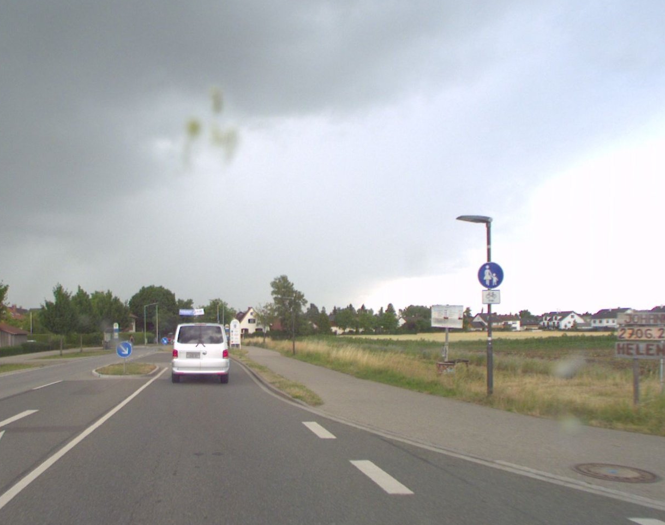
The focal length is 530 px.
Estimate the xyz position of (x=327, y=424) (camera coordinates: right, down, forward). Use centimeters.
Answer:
(-12, 280, 924)

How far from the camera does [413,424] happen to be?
31.0ft

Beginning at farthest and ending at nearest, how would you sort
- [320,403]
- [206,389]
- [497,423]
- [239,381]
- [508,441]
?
[239,381] → [206,389] → [320,403] → [497,423] → [508,441]

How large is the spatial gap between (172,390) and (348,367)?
10927mm

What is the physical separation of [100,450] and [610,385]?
16.9m

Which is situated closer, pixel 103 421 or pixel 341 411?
pixel 103 421

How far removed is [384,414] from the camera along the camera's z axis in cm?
1048

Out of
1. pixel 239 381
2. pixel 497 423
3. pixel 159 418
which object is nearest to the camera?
pixel 159 418

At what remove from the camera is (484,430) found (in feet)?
29.3

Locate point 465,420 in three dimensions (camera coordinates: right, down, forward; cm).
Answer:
(225, 280, 996)

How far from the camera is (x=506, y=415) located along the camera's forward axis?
10584mm

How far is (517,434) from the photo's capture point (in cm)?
876

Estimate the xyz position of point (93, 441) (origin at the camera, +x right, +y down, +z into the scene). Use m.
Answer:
(-3.35, 2.48, 6.73)

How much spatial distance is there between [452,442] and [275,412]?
3.74 metres

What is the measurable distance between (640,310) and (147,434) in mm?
8598

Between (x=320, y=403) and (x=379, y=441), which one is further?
(x=320, y=403)

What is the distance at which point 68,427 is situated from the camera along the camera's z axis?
7755mm

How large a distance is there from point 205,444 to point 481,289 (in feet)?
26.0

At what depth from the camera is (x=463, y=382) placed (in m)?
15.6

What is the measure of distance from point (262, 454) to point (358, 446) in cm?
140

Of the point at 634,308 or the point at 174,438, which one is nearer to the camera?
the point at 174,438

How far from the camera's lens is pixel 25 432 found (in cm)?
718

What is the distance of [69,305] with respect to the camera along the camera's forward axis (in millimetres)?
43104
